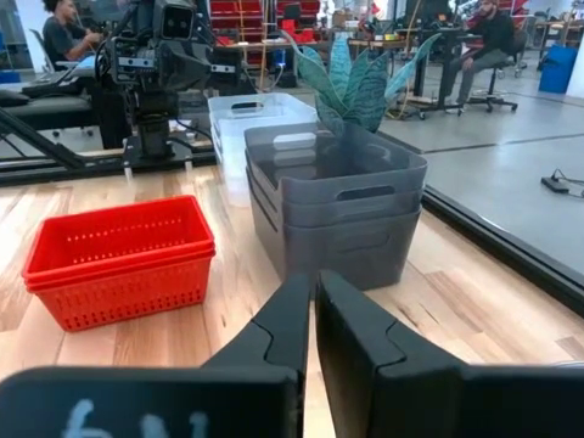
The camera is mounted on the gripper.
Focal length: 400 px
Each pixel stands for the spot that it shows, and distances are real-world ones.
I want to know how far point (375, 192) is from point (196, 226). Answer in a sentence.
Measured in 3D, the distance from point (375, 192) to point (196, 226) is 174 millimeters.
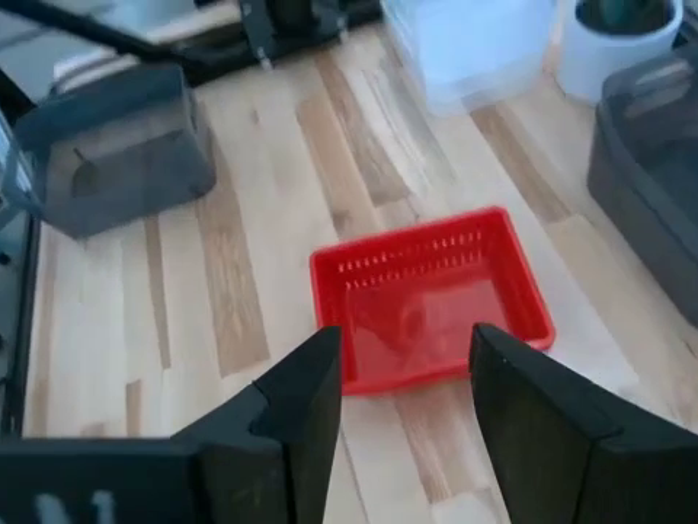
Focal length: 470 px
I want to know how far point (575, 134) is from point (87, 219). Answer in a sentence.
Measured in 3D, the distance from point (575, 134) to point (87, 219) is 519 millimeters.
